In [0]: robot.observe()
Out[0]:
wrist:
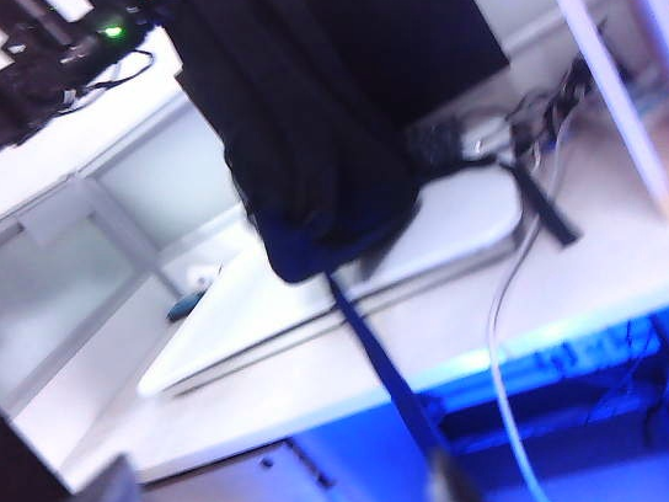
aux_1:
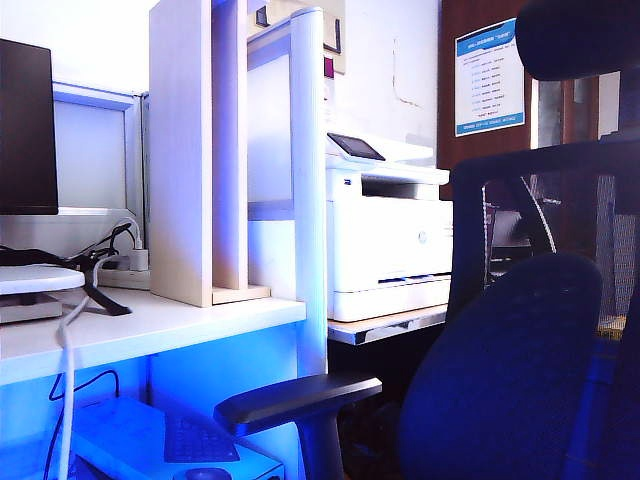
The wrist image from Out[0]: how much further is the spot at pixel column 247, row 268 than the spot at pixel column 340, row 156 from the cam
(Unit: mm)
427
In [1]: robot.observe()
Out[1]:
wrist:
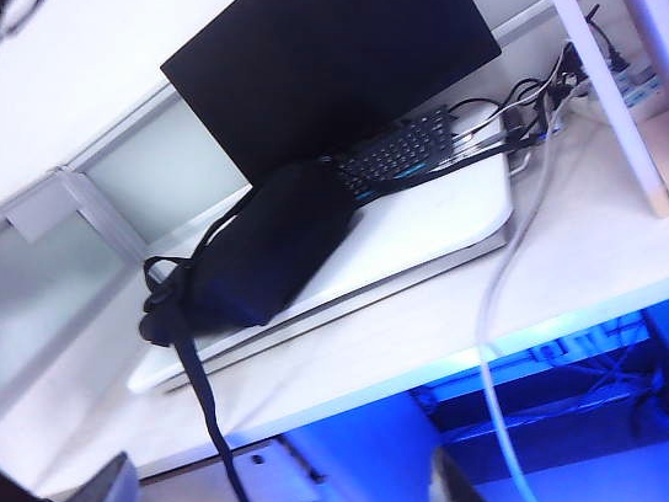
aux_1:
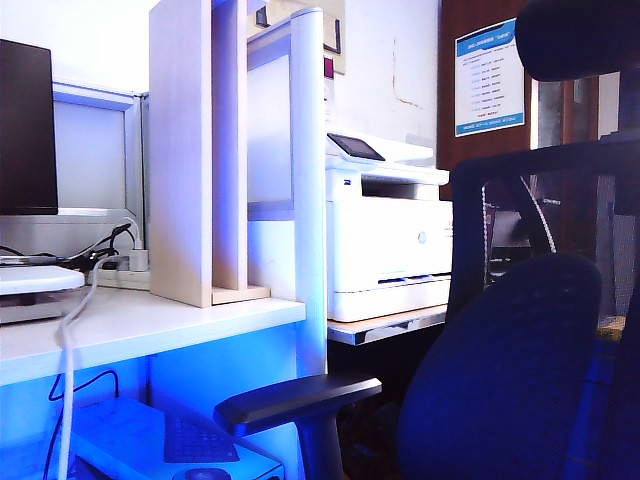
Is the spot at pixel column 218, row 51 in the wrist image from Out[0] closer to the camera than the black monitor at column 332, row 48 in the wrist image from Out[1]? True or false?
true
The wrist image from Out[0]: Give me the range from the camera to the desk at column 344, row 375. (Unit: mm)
733
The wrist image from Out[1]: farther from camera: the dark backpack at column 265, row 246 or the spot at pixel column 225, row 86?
spot at pixel column 225, row 86
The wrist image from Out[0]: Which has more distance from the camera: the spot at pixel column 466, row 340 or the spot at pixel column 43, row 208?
spot at pixel column 43, row 208
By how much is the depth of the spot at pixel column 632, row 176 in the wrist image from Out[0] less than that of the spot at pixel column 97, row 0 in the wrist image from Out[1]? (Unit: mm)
423
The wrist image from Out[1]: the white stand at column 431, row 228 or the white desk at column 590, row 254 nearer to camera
white desk
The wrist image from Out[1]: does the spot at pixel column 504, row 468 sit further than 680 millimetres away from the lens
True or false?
true
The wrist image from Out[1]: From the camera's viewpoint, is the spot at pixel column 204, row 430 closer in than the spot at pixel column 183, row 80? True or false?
true
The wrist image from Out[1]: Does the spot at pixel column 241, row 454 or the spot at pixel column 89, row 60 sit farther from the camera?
spot at pixel column 89, row 60
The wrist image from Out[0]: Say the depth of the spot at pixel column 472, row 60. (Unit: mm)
931
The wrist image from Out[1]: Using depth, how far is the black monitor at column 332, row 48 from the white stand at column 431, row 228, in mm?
410
